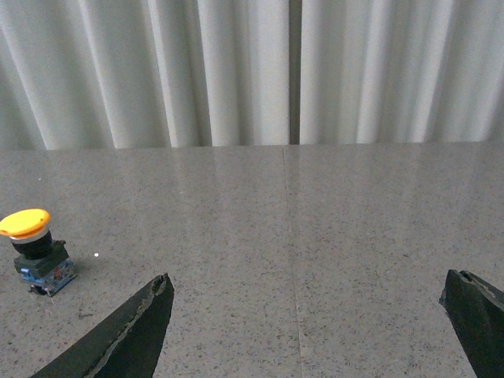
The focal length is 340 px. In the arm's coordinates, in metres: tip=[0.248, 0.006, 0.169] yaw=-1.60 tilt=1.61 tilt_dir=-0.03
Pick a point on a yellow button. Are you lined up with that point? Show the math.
Yellow button: at (25, 224)
Going straight down, the gripper lands: below the image
Offset right in the image ≈ -0.231 m
Offset up in the image ≈ 0.178 m
Image right, in the arm's axes = (cos(yaw), sin(yaw)) = (cos(-1.60), sin(-1.60)) = (-0.029, -1.000)
Image up, in the arm's axes = (-sin(yaw), cos(yaw)) = (1.000, -0.029)
Move = offset right × image right + offset up × image up = -0.231 × (-0.029, -1.000) + 0.178 × (1.000, -0.029) = (0.185, 0.226) m
New position = tip + move = (0.248, 0.006) + (0.185, 0.226) = (0.433, 0.232) m
Distance to move = √(0.185² + 0.226²) = 0.292 m
Lined up (within 0.02 m)? 0.292 ≥ 0.02, so no
